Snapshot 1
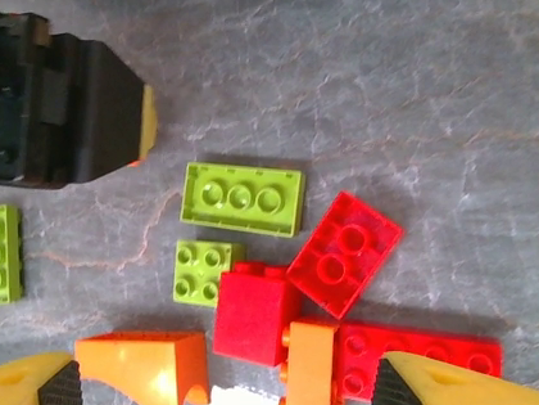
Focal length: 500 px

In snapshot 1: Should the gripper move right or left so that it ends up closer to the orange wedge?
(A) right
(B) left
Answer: (B) left
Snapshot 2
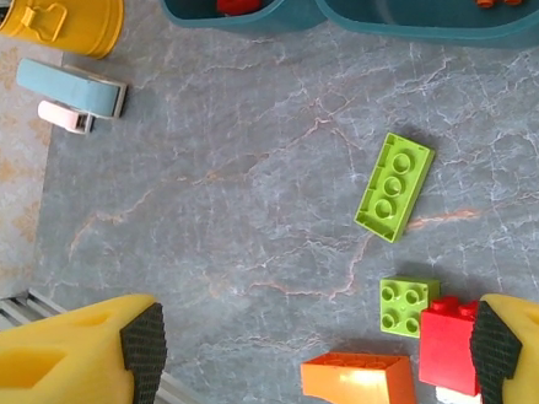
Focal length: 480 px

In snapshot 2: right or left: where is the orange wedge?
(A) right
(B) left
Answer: (A) right
